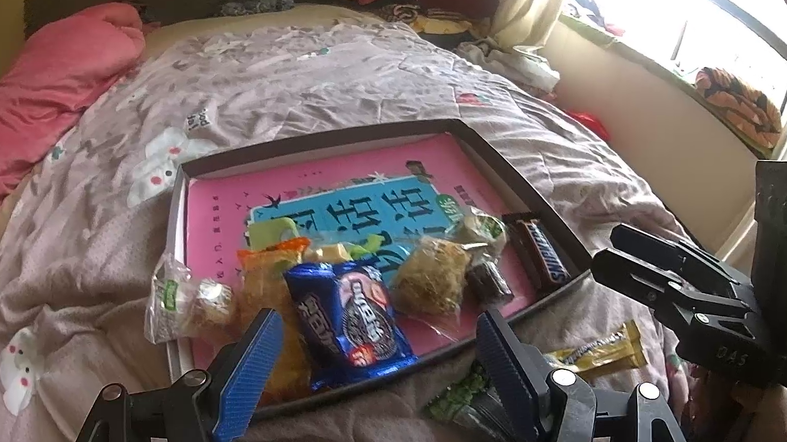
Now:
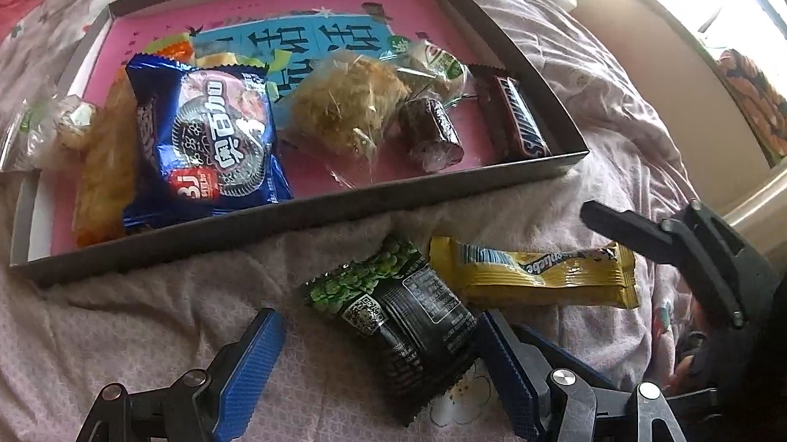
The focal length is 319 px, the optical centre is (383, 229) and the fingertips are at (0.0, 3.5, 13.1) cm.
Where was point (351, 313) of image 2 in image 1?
[459, 418]
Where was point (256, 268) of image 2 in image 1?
[397, 400]
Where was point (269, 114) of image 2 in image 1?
[388, 297]
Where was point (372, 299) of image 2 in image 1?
[470, 407]
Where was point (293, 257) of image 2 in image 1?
[419, 389]
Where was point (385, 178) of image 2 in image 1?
[469, 328]
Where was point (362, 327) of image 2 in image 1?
[467, 425]
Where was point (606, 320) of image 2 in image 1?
[625, 379]
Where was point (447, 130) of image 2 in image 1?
[503, 285]
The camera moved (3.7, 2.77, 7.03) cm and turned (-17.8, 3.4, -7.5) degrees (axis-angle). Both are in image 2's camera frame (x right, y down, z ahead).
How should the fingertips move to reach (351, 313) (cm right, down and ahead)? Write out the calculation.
In image 1: (459, 418)
Lens distortion: too large to triangulate
Estimated depth ≈ 11.3 cm
Right of the camera = (x - centre x) × depth / focal length = (351 - 383) × 11.3 / 319 = -1.1 cm
Down from the camera = (y - centre y) × depth / focal length = (313 - 229) × 11.3 / 319 = 3.0 cm
Offset = (right, down, depth) - fingertips = (-1.1, 3.0, 11.3) - (0.0, 3.5, 13.1) = (-1.1, -0.5, -1.8) cm
Between the fingers? yes
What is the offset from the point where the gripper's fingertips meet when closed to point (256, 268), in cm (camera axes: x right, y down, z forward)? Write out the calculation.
In image 1: (397, 400)
Lens distortion: large, but it has little effect on this depth
Corrected for the turn = (397, 400) rotated by (17.8, -3.4, 7.5) degrees = (363, 287)
Parallax in x = 363 - 256 = 107 px
Pixels from centre = 363 - 383 = -20 px
Depth = (focal length × move right - pixels from centre × move ahead) / parallax = (319 × 3.7 - (-20) × 7.03) / 107 = (1180.3 - (-140.6)) / 107 = 1320.9 / 107 = 12.3 cm
Right of the camera ≈ -5.2 cm
Down from the camera ≈ 1.6 cm
Offset = (right, down, depth) - fingertips = (-5.2, 1.6, 12.3) - (0.0, 3.5, 13.1) = (-5.2, -1.9, -0.8) cm
Between the fingers? no
